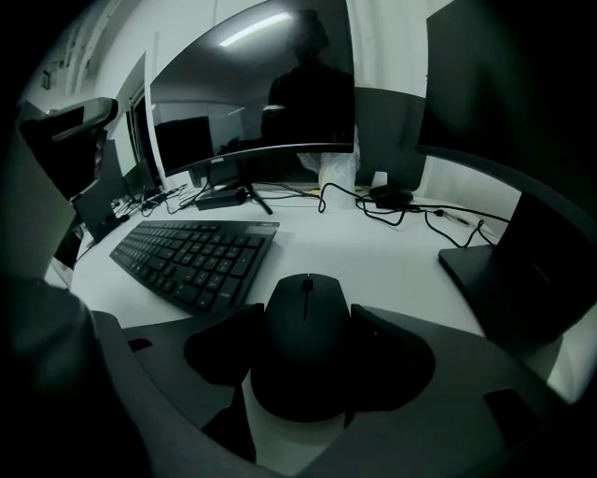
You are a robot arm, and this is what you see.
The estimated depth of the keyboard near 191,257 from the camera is 140 millimeters.
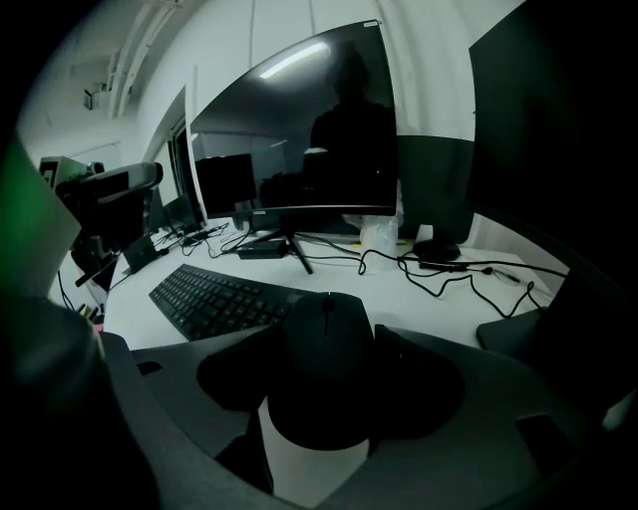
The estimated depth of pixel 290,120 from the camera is 224 millimeters.
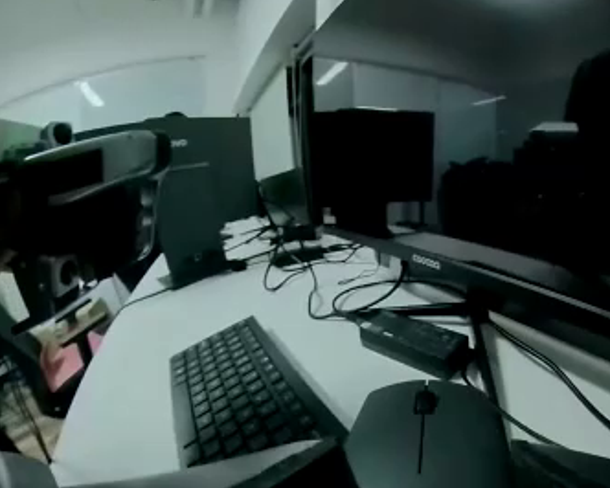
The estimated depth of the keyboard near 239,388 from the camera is 264 millimeters.
